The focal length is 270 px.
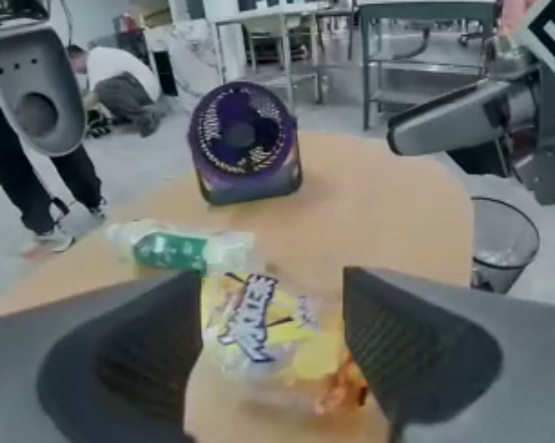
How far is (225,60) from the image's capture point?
2.161m

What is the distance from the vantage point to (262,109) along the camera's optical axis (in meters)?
0.371

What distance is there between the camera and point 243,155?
40.0cm

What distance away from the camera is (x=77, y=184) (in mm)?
1042

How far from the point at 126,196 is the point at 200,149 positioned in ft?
3.847

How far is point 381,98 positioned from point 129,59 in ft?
6.650

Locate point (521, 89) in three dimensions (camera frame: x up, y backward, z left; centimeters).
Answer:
(7.7, -13.8, -17.0)

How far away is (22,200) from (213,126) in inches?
45.18

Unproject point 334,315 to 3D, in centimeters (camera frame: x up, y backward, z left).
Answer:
(-7.2, -21.4, -4.3)

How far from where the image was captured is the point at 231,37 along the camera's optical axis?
6.859 ft

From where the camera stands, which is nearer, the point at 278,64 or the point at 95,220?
the point at 95,220

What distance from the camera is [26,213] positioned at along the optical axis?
38.40 inches

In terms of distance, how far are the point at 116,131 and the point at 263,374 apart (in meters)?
2.582

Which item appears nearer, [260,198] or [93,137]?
[260,198]

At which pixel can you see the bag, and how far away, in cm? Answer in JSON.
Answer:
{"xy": [262, 324], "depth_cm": 20.9}

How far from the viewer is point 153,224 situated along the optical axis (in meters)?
0.336

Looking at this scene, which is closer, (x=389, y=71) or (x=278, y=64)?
(x=389, y=71)

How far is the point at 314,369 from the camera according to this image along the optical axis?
0.186 m
